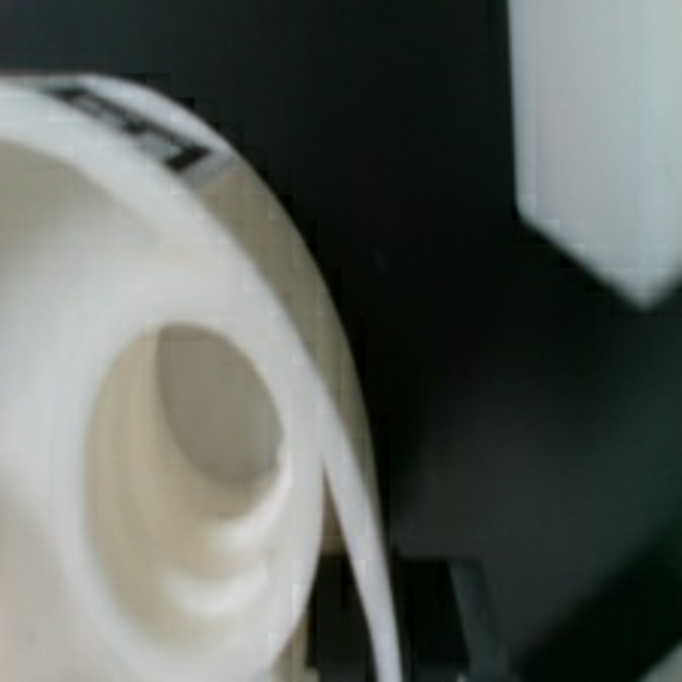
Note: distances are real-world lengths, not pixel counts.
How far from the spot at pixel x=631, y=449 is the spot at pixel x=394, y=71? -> 64 mm
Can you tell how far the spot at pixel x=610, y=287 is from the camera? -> 91 mm
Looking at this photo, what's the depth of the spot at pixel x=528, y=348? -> 92 mm
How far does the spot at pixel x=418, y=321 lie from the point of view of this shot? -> 89 mm
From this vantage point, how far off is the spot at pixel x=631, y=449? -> 97 mm
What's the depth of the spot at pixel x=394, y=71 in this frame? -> 82 mm
